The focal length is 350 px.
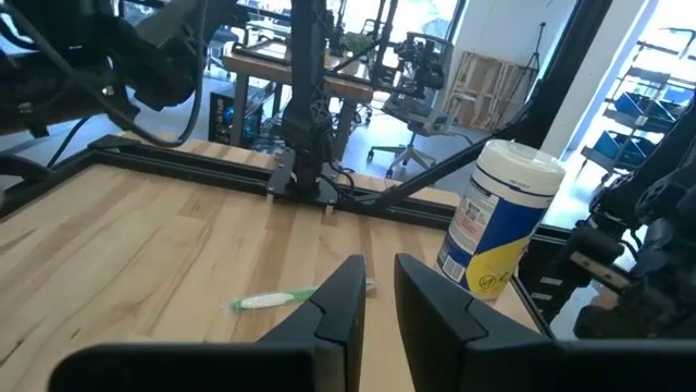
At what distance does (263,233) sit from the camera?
0.54 m

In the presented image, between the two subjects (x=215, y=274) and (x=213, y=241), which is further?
(x=213, y=241)

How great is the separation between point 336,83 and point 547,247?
4.363 feet

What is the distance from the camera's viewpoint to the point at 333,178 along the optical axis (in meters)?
0.67

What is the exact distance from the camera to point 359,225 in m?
0.62

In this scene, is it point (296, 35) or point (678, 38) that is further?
point (678, 38)

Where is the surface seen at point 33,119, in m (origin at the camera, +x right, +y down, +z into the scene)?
(-0.249, -0.063, 0.274)

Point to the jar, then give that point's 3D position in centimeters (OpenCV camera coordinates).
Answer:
[497, 218], at (18.9, 2.4, 45.1)

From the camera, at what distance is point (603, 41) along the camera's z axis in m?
3.65

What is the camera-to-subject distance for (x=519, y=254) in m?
0.48

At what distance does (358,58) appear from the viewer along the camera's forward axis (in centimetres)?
196.4

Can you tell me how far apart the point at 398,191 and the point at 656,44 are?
15.493 feet

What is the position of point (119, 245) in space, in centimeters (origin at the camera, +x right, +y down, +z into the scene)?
(-29.4, 5.9, 44.5)

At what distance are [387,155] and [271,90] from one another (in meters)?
1.25

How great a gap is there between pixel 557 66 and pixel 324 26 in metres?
0.36

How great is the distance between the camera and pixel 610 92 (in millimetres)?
3866

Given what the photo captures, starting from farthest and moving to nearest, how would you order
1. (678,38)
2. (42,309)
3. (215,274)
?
1. (678,38)
2. (215,274)
3. (42,309)

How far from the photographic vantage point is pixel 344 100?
5.965 ft
